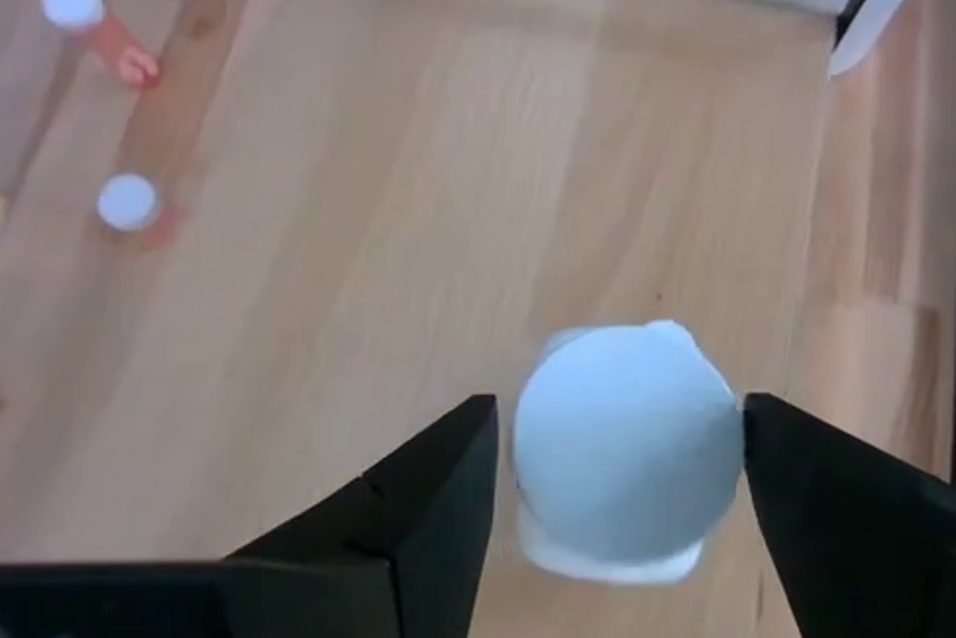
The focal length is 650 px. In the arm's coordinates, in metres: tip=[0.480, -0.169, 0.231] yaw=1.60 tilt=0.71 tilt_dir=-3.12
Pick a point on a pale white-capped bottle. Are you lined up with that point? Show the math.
Pale white-capped bottle: at (625, 448)
Going straight down, the gripper lands at: (638, 430)
Offset right in the image ≈ -0.002 m
Offset up in the image ≈ -0.004 m
Image right, in the arm's axes = (cos(yaw), sin(yaw)) = (cos(1.60), sin(1.60)) = (-0.029, 1.000)
Image up, in the arm's axes = (-sin(yaw), cos(yaw)) = (-1.000, -0.029)
Move = offset right × image right + offset up × image up = -0.002 × (-0.029, 1.000) + (-0.004) × (-1.000, -0.029) = (0.004, -0.002) m
Goal = tip + move = (0.480, -0.169) + (0.004, -0.002) = (0.484, -0.171) m
Length of the move = √(0.004² + (-0.002)²) = 0.004 m
Lined up (within 0.02 m)? 0.004 < 0.02, so yes
